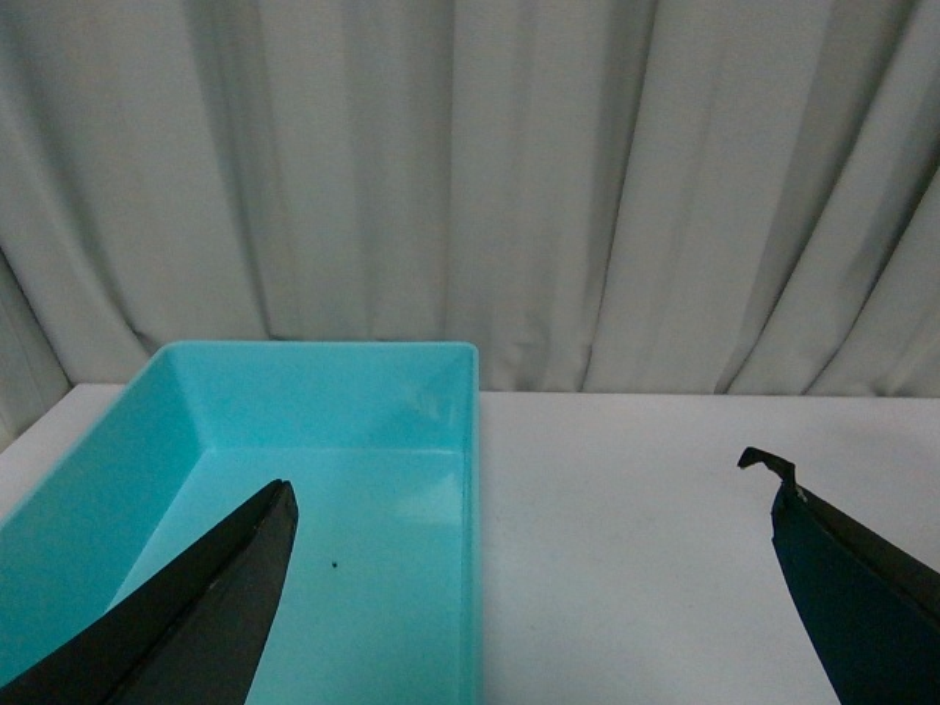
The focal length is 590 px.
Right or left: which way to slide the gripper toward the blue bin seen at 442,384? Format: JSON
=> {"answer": "left"}
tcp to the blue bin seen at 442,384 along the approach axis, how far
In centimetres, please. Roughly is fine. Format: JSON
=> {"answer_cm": 32}
